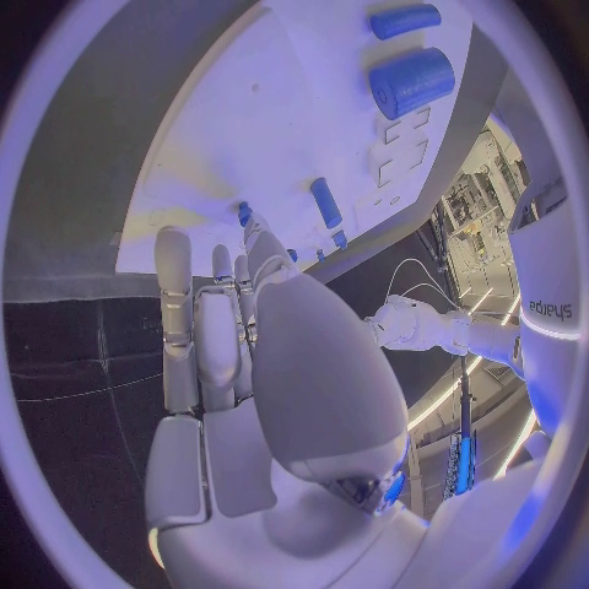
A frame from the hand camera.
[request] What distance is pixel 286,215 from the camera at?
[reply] approximately 19.5 cm
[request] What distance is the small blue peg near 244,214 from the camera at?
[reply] approximately 13.2 cm
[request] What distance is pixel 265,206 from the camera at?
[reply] approximately 16.6 cm
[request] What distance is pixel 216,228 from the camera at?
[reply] approximately 16.4 cm
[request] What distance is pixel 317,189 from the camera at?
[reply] approximately 14.4 cm
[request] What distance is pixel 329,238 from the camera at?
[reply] approximately 30.5 cm
